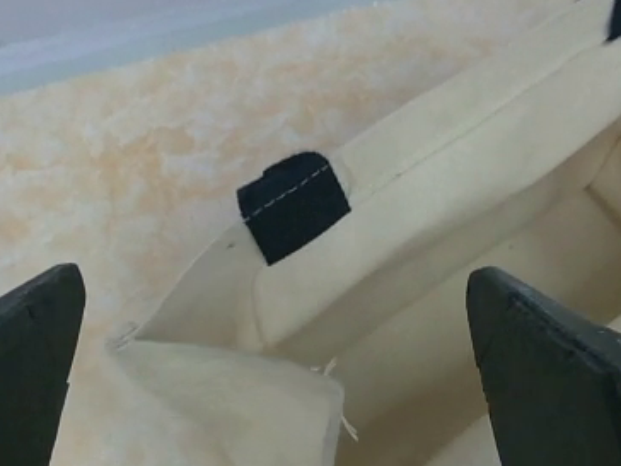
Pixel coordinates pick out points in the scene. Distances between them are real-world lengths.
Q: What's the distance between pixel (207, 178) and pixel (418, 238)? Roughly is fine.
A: Roughly 24 cm.
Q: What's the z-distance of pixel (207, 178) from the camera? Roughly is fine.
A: Maybe 50 cm.
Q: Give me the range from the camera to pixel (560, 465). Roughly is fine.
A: Depth: 10 cm.
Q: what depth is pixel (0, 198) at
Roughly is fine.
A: 49 cm, roughly.
